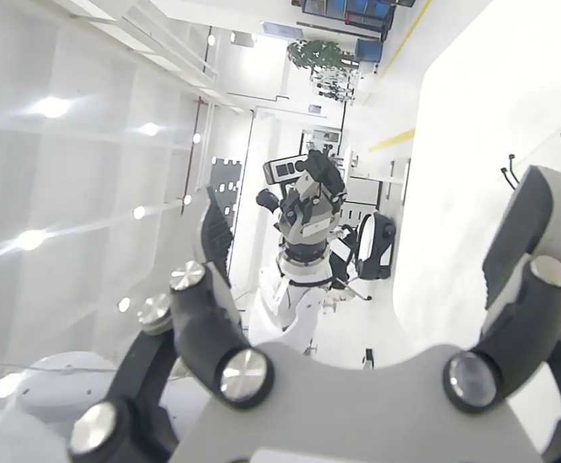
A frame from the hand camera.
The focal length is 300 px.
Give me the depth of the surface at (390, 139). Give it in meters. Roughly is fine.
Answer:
Looks like 3.59 meters.
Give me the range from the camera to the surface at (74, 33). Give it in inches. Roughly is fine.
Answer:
Roughly 196 inches from the viewpoint.
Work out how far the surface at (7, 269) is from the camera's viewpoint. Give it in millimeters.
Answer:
4776 millimeters from the camera.
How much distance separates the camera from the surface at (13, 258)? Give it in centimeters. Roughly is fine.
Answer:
Close to 480 centimeters.
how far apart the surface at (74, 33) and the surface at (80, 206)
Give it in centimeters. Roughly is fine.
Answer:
That's roughly 264 centimeters.
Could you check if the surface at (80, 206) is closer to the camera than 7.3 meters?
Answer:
yes
